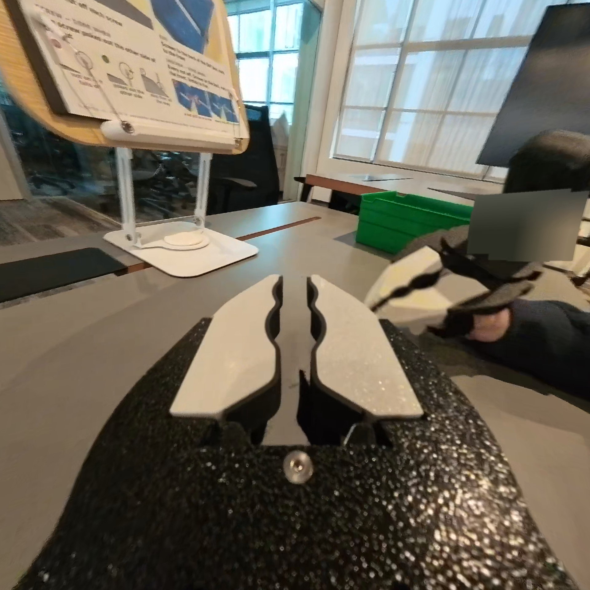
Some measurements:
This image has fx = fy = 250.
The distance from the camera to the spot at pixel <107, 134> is 263 mm.
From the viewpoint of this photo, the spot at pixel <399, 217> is 487 mm away.
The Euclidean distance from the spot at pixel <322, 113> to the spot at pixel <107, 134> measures 4564 mm.
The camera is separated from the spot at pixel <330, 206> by 1008 mm.
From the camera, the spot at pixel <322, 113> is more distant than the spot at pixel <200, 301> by 3602 mm.
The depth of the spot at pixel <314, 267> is 424 mm.
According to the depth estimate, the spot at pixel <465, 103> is 3074 mm from the camera.
